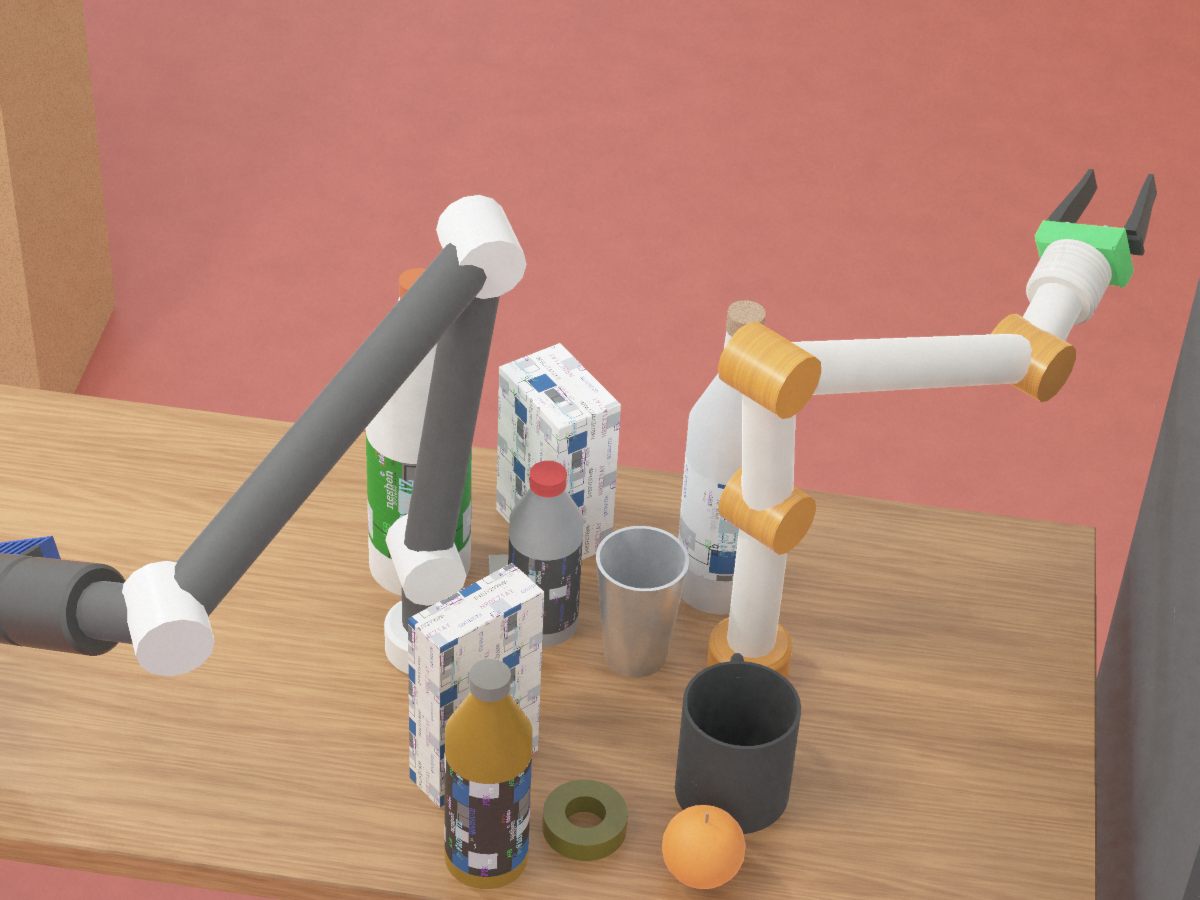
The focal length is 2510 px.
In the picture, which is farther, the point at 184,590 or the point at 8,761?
the point at 8,761

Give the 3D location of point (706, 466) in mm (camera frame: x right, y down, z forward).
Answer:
(87, 13, 2043)

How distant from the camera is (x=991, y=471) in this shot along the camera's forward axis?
3.519 metres

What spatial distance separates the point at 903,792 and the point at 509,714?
1.218 ft

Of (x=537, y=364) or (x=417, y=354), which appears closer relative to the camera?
(x=417, y=354)

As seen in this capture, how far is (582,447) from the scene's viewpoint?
209.5cm

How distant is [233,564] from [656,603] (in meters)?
0.443

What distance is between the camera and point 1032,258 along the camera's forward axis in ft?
12.772

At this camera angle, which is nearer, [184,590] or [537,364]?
[184,590]

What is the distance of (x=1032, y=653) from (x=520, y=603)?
0.492 m

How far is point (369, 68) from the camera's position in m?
4.207

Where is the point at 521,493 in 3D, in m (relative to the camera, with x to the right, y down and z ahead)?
(-0.068, 0.038, 2.173)

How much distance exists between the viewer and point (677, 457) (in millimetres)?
3513

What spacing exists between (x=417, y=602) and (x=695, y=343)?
5.680 ft

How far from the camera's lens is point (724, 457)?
2.027m

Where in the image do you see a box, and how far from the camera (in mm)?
[450,656], 1867 mm

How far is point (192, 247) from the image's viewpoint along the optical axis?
3.822 metres

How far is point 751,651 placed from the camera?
2057 mm
